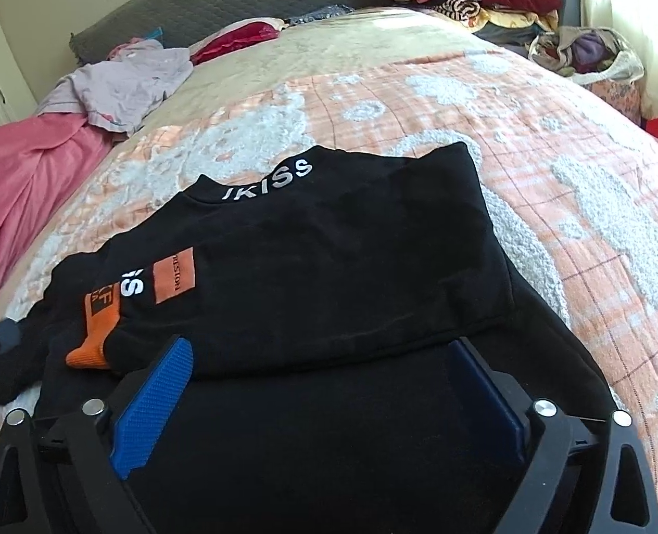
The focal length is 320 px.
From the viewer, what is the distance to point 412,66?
494 mm

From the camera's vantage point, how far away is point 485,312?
160 millimetres

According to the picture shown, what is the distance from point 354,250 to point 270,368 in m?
0.099

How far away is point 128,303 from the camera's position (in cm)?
22.9

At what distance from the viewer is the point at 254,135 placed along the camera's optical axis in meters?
0.410

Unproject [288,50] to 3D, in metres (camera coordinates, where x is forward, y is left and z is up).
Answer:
(0.834, 0.125, 0.682)

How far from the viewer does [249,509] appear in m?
0.123

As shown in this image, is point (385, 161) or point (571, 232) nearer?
point (571, 232)

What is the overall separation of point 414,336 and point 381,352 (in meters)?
0.019

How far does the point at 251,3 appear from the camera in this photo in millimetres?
1333

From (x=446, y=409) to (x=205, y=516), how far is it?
0.137 m

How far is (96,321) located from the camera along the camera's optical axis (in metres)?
0.221

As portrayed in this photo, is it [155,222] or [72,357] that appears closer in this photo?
[72,357]

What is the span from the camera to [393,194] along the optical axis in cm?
24.4

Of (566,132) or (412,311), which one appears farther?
(566,132)

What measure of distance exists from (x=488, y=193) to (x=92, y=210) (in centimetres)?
55.3

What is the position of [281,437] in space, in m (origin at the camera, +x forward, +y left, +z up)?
(0.148, 0.024, -0.089)

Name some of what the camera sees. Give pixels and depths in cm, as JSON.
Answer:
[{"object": "sweatshirt", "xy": [348, 264], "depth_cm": 21.6}]
